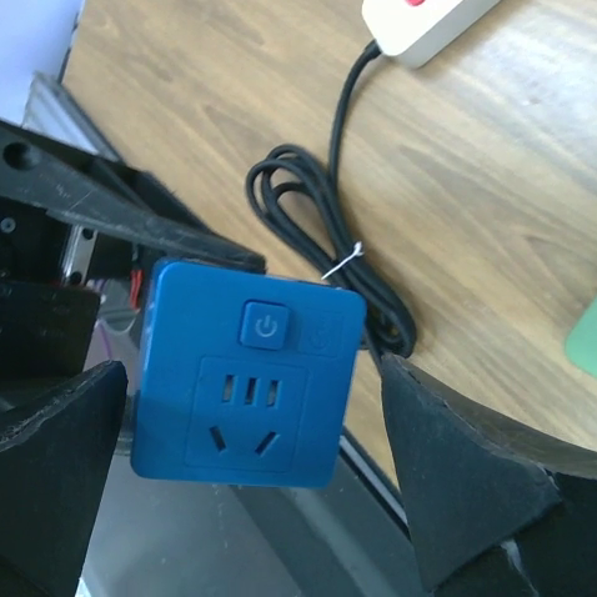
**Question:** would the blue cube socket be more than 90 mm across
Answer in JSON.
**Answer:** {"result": false}

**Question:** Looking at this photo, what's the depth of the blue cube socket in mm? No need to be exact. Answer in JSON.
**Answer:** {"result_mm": 134}

